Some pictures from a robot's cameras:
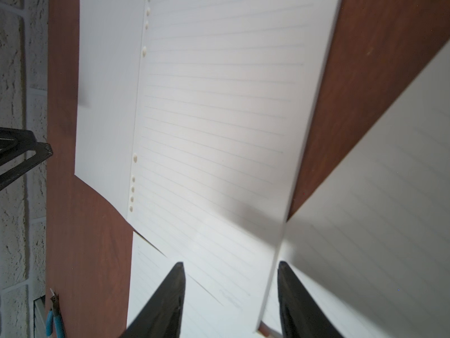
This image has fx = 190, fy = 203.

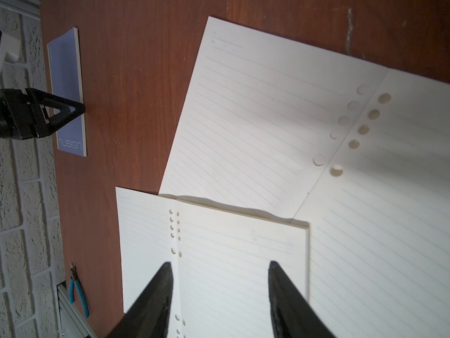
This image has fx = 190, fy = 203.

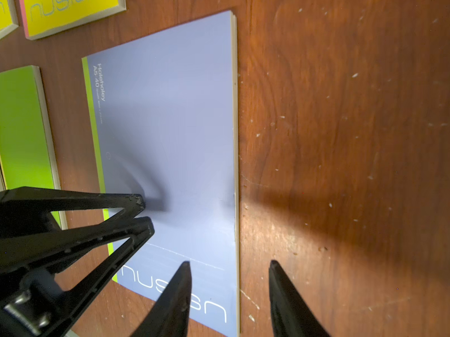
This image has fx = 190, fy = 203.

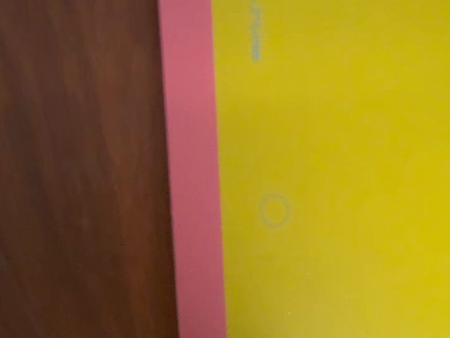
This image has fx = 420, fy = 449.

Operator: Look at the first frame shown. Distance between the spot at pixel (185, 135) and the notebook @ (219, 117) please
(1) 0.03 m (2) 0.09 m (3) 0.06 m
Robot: (1) 0.03 m
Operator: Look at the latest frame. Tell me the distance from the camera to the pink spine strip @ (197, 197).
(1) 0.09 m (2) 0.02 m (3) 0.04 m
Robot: (1) 0.09 m
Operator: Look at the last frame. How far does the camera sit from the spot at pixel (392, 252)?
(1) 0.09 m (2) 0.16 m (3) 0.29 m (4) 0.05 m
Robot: (1) 0.09 m
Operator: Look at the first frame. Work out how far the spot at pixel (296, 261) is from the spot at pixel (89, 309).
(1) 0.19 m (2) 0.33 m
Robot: (2) 0.33 m
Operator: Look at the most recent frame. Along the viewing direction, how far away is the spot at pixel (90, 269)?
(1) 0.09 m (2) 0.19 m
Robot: (1) 0.09 m
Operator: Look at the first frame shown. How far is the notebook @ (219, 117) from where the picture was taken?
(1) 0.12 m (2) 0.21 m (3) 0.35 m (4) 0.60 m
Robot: (1) 0.12 m
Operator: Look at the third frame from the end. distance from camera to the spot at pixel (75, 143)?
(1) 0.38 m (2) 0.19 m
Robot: (1) 0.38 m
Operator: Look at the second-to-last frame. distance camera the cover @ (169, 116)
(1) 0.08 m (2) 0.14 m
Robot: (2) 0.14 m
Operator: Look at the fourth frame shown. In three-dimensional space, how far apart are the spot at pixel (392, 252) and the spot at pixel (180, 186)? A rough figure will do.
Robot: 0.05 m
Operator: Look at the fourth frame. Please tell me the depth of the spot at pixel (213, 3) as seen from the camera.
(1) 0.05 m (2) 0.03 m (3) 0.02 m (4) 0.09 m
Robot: (4) 0.09 m
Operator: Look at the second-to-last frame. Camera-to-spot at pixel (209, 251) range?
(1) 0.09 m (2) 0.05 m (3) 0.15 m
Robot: (3) 0.15 m
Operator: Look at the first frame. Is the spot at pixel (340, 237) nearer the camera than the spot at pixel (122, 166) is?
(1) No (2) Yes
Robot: (2) Yes
